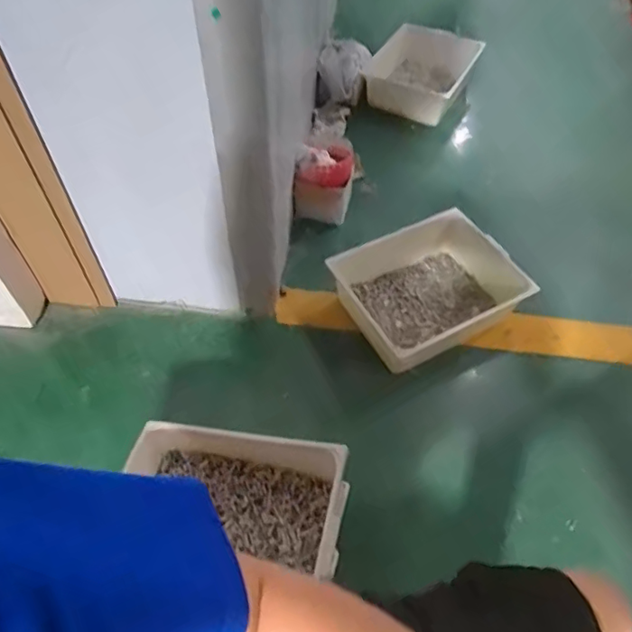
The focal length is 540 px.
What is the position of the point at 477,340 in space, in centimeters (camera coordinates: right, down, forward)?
(35.7, 5.5, 120.3)

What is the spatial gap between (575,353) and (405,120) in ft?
2.817

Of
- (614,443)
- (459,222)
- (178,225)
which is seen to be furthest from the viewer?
(459,222)

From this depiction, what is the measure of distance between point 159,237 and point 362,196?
625mm

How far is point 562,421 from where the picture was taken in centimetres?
110.3

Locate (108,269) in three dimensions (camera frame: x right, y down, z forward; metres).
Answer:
(-0.413, -0.093, 1.083)

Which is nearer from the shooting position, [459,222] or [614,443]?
[614,443]

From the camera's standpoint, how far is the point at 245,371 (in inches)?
47.39

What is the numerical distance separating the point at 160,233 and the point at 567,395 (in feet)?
2.850

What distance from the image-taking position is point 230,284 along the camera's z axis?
3.930 ft

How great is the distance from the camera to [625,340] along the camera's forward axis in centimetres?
116.3

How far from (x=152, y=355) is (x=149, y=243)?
0.820ft

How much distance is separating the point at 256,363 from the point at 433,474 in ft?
1.440

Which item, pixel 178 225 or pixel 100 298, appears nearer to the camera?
pixel 178 225

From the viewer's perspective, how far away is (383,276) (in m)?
1.285

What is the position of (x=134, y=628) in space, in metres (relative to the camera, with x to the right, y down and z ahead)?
(-0.076, 0.131, 0.228)

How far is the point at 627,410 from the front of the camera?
109.2cm

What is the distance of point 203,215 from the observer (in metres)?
0.988

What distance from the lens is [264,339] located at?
1.172 metres

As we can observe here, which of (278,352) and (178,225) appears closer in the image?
(178,225)

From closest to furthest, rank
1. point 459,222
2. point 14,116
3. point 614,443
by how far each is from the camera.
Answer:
point 14,116 < point 614,443 < point 459,222

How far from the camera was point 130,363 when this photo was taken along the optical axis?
3.729 ft

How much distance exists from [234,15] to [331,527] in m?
0.684
